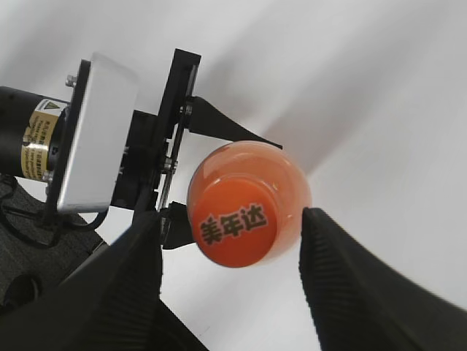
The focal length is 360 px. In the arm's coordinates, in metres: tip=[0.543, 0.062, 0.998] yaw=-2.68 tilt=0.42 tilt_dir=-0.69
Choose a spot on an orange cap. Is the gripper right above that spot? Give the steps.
Orange cap: pixel (234, 219)
Spot straight below the gripper: (231, 237)
Error right in the image ≈ 0.001 m
Error up in the image ≈ 0.007 m
Image right, in the arm's axes = (cos(yaw), sin(yaw)) = (cos(-2.68), sin(-2.68)) = (-0.895, -0.445)
Image up, in the arm's axes = (-sin(yaw), cos(yaw)) = (0.445, -0.895)
Move = error right × image right + error up × image up = 0.001 × (-0.895, -0.445) + 0.007 × (0.445, -0.895) = (0.002, -0.007) m
Target = tip + move = (0.543, 0.062) + (0.002, -0.007) = (0.545, 0.055) m
Distance to move = √(0.002² + (-0.007)²) = 0.007 m
Lined up (within 0.02 m)? 0.007 < 0.02, so yes
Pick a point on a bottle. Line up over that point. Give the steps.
Bottle: pixel (249, 191)
Spot straight below the gripper: (231, 237)
Error right in the image ≈ 0.006 m
Error up in the image ≈ 0.016 m
Image right, in the arm's axes = (cos(yaw), sin(yaw)) = (cos(-2.68), sin(-2.68)) = (-0.895, -0.445)
Image up, in the arm's axes = (-sin(yaw), cos(yaw)) = (0.445, -0.895)
Move = error right × image right + error up × image up = 0.006 × (-0.895, -0.445) + 0.016 × (0.445, -0.895) = (0.002, -0.017) m
Target = tip + move = (0.543, 0.062) + (0.002, -0.017) = (0.545, 0.045) m
Distance to move = √(0.002² + (-0.017)²) = 0.017 m
Lined up before moving (within 0.02 m)? 0.017 < 0.02, so yes
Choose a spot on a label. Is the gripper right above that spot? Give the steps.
Label: pixel (44, 117)
Spot straight below the gripper: (231, 237)
Error right in the image ≈ -0.132 m
Error up in the image ≈ 0.049 m
Image right, in the arm's axes = (cos(yaw), sin(yaw)) = (cos(-2.68), sin(-2.68)) = (-0.895, -0.445)
Image up, in the arm's axes = (-sin(yaw), cos(yaw)) = (0.445, -0.895)
Move = error right × image right + error up × image up = -0.132 × (-0.895, -0.445) + 0.049 × (0.445, -0.895) = (0.140, 0.015) m
Target = tip + move = (0.543, 0.062) + (0.140, 0.015) = (0.683, 0.077) m
Distance to move = √(0.140² + 0.015²) = 0.141 m
Lined up (within 0.02 m)? 0.141 ≥ 0.02, so no
